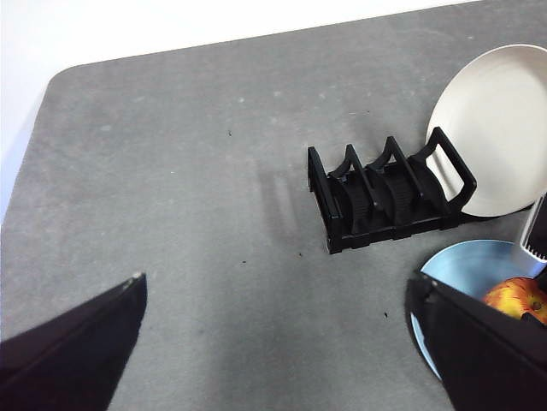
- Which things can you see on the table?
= I can see a black rack, a white plate, a blue plate and an apple.
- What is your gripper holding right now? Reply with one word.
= Nothing
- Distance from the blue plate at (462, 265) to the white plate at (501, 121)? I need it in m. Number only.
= 0.184
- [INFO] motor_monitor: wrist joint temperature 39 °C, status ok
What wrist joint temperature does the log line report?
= 39 °C
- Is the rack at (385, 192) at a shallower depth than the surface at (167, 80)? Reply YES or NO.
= YES
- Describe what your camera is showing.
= A grey tabletop is seen from above, with a black slotted rack next to a white plate and a red and yellow apple on a blue plate at the right.
